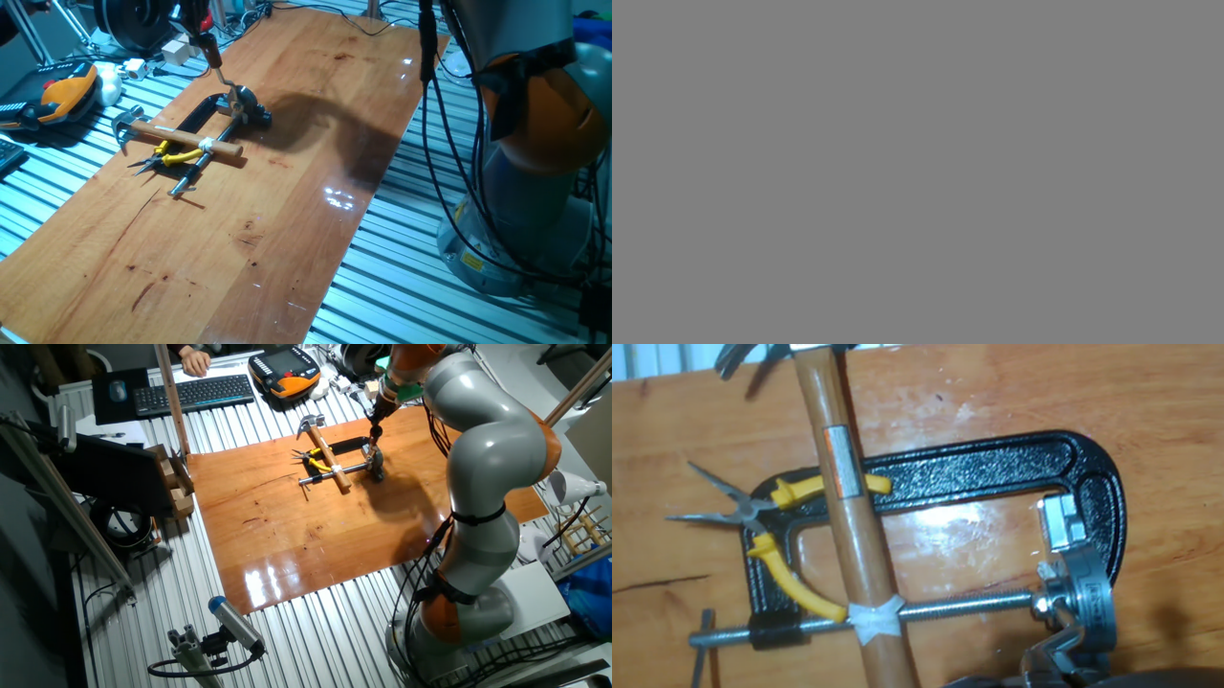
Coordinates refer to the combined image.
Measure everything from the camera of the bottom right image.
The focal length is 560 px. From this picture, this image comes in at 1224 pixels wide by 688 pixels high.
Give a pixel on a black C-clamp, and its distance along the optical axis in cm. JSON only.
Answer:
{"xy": [979, 466], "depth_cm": 43.4}

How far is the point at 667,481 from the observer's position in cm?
46.3

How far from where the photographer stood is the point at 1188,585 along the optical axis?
0.423m

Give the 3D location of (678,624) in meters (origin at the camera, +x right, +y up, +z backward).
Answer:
(-0.190, -0.086, -0.454)

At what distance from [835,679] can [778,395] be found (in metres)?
0.231

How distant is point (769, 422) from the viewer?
45.9cm

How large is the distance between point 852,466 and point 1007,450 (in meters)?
0.120

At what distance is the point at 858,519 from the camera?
0.405 metres

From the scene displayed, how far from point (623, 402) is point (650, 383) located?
1.04 inches

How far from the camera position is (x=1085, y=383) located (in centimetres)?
44.2

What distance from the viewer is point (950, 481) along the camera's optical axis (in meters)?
0.435

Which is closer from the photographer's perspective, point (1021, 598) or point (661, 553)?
point (1021, 598)

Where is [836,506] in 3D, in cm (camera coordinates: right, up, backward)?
(-5.9, 0.7, -40.7)

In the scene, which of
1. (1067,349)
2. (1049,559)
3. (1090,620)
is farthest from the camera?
(1067,349)

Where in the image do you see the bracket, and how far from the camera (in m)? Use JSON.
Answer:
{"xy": [1080, 607], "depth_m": 0.352}

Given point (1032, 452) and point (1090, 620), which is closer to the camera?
point (1090, 620)

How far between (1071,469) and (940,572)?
0.131m

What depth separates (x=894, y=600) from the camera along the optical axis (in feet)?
1.329

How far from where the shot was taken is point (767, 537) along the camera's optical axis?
1.366ft
